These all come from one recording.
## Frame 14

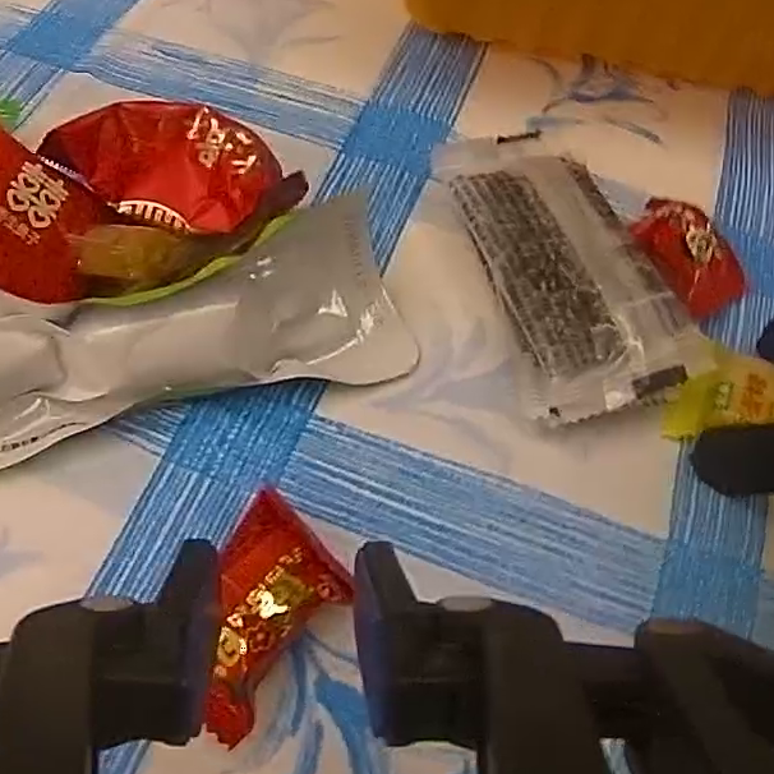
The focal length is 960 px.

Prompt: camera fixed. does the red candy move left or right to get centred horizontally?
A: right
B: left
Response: B: left

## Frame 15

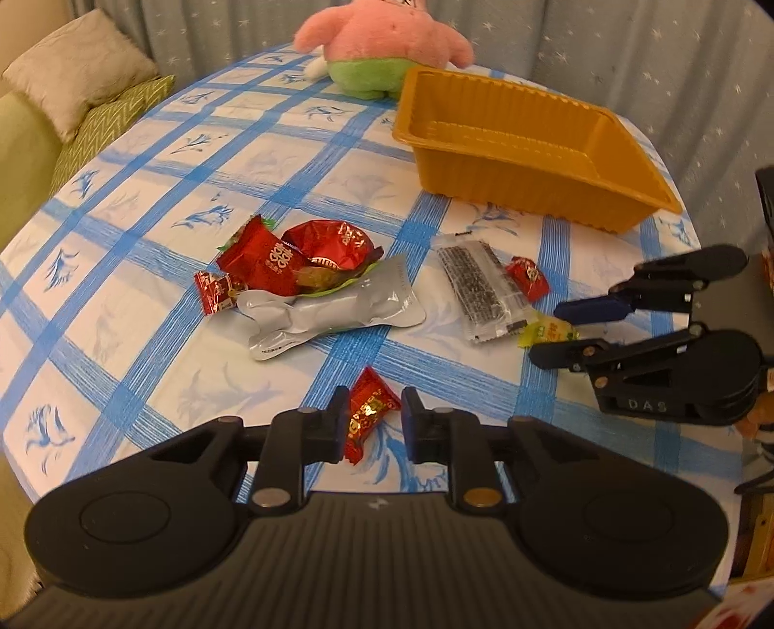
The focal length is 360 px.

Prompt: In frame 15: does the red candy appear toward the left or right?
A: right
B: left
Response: A: right

